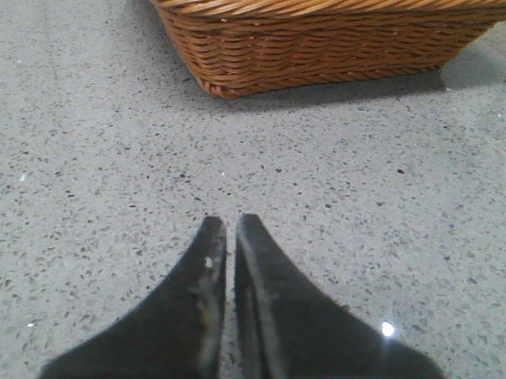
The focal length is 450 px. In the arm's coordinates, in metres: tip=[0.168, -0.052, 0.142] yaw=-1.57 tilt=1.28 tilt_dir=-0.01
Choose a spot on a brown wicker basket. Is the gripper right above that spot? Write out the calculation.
Brown wicker basket: at (262, 15)
Where the gripper would land: (215, 348)
Gap right in the image ~ 0.012 m
Gap up in the image ~ 0.124 m
Image right, in the arm's axes = (cos(yaw), sin(yaw)) = (cos(-1.57), sin(-1.57)) = (0.001, -1.000)
Image up, in the arm's axes = (-sin(yaw), cos(yaw)) = (1.000, 0.001)
Move = gap right * image right + gap up * image up = 0.012 * (0.001, -1.000) + 0.124 * (1.000, 0.001) = (0.124, -0.012) m
Target = tip + move = (0.168, -0.052) + (0.124, -0.012) = (0.292, -0.064) m
Distance to move = sqrt(0.124**2 + (-0.012)**2) = 0.125 m
Lined up (within 0.02 m)? 0.125 >= 0.02, so no
